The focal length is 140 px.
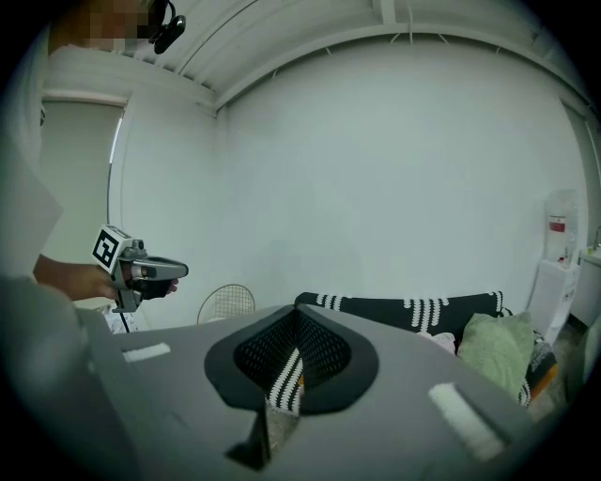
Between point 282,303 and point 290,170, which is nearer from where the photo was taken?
point 290,170

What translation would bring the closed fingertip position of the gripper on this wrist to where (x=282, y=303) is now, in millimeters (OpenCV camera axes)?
(-142, 574, 1160)

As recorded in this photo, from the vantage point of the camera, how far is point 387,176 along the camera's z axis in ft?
2.52

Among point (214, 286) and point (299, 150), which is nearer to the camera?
point (299, 150)

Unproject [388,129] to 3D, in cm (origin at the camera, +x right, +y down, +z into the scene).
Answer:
(59.2, -71.2, 70.0)

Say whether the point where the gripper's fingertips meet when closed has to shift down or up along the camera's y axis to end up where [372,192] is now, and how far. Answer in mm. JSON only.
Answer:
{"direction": "up", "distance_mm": 348}

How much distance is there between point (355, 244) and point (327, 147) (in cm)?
72.8

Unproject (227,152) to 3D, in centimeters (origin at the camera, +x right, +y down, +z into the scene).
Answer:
(-79.2, -96.3, 136.6)

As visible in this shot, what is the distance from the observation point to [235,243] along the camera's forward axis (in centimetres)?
145.5

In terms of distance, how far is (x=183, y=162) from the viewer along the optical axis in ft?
3.50

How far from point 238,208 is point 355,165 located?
112.5 cm

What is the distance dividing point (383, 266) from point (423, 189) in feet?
1.82

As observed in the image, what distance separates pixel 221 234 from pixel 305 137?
1285 millimetres

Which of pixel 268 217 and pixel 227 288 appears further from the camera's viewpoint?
pixel 227 288

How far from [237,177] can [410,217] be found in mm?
1537

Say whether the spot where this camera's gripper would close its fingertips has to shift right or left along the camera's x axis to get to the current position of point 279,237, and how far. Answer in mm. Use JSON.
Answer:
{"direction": "left", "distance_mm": 150}

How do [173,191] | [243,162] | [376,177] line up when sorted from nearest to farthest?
[376,177] < [173,191] < [243,162]

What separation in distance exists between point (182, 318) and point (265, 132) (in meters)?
1.88

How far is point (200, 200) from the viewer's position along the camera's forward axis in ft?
4.12

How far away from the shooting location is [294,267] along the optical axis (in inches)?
45.70

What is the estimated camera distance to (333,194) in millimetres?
948

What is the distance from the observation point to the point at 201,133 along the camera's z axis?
3.911ft

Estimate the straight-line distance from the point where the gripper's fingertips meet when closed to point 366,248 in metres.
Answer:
0.92

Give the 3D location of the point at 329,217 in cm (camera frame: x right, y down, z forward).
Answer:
(22.2, -14.5, 98.8)

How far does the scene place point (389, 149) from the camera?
2.390 ft

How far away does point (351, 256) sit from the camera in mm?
947

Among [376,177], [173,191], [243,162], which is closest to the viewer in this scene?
[376,177]
